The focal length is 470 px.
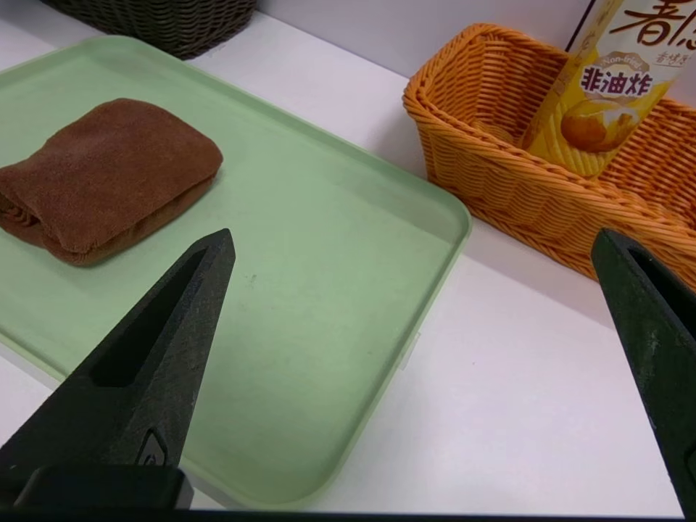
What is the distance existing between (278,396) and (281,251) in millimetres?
105

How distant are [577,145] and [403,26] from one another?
24.3 cm

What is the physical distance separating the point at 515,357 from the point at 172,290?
0.260 meters

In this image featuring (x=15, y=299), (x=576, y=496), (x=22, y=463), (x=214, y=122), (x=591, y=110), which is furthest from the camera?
(x=214, y=122)

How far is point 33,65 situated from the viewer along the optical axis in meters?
0.401

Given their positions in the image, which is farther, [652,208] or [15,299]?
[652,208]

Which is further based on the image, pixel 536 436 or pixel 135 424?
pixel 536 436

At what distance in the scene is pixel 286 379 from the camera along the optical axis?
0.880ft

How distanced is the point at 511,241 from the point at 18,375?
1.101ft

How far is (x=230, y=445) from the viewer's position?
0.241m

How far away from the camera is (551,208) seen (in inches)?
12.73

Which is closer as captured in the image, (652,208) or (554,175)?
(554,175)

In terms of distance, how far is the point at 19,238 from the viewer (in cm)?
29.5

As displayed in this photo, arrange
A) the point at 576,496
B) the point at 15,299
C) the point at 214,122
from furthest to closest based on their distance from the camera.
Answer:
the point at 214,122 → the point at 15,299 → the point at 576,496

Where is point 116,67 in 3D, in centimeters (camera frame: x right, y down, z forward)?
(-20.7, -17.4, 43.2)

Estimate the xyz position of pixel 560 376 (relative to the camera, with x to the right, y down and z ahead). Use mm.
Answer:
(139, 76, 299)

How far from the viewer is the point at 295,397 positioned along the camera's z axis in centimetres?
26.2

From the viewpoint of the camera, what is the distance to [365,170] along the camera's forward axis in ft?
1.295

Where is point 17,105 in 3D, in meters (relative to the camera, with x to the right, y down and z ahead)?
(-0.259, -0.122, 0.381)

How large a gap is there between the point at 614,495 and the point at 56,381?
309mm

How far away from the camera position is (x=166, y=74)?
43.7 centimetres

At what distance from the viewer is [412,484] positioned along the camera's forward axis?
0.797 feet

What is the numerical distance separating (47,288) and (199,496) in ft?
0.506
